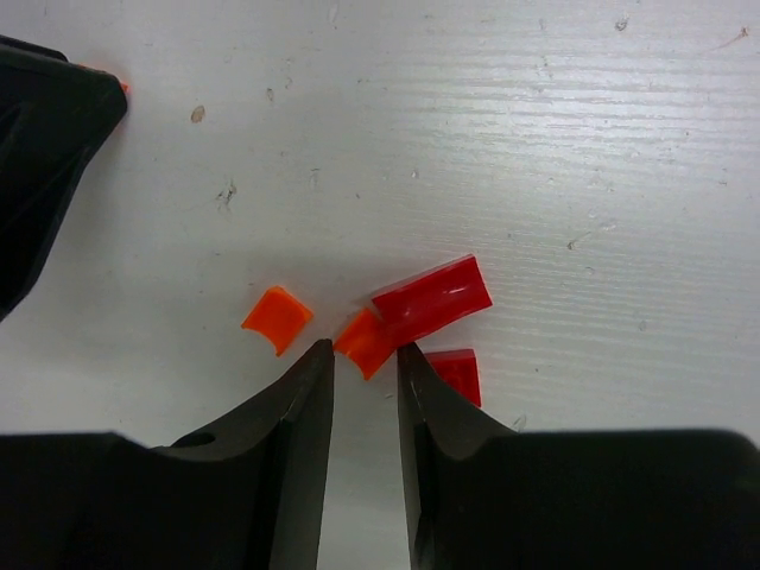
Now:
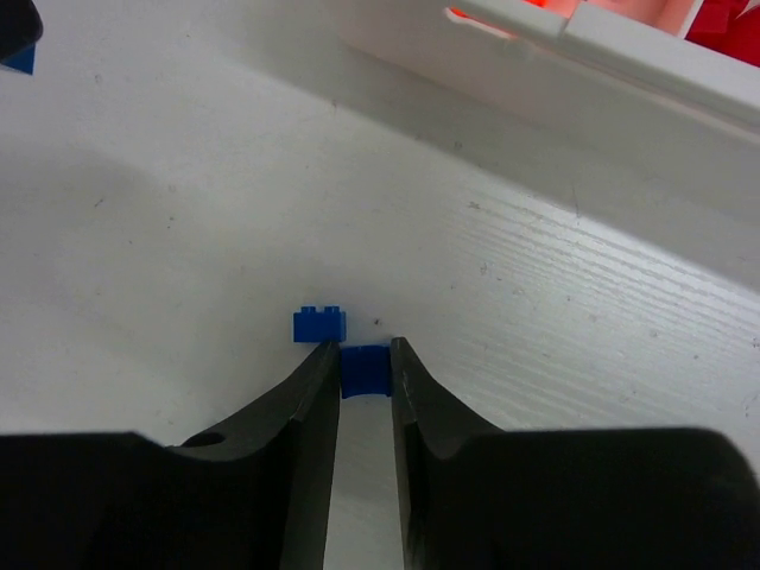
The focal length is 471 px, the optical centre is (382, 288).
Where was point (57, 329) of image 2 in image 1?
out of view
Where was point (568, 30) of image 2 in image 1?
out of view
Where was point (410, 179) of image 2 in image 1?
out of view
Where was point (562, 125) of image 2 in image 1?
out of view
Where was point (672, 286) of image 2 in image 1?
out of view
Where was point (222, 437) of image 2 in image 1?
on the gripper
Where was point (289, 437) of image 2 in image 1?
on the gripper
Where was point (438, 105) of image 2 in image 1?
out of view
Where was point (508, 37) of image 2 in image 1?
out of view
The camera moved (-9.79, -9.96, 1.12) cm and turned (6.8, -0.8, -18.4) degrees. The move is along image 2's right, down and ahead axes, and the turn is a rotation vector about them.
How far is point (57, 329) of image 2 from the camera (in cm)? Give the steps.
Match in image 1: out of view, so can't triangulate
Depth by eye ≈ 17.1 cm
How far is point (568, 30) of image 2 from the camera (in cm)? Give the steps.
Match in image 1: out of view, so can't triangulate
Depth by eye ≈ 8.6 cm
